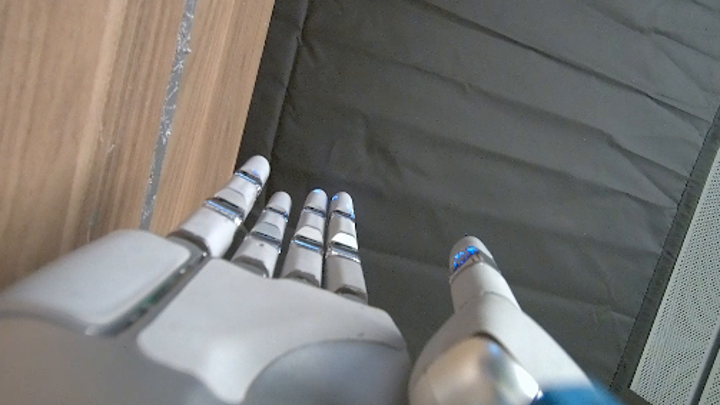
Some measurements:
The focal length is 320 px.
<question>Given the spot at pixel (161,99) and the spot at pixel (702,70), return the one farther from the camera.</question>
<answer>The spot at pixel (702,70).</answer>
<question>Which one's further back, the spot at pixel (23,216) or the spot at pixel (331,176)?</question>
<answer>The spot at pixel (331,176).</answer>
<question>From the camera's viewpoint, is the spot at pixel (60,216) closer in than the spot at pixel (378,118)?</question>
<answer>Yes.</answer>
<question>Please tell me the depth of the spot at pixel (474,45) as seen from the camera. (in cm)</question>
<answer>Approx. 53.1 centimetres.</answer>
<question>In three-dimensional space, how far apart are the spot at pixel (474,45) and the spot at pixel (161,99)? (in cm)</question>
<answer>Approx. 47.8 centimetres.</answer>
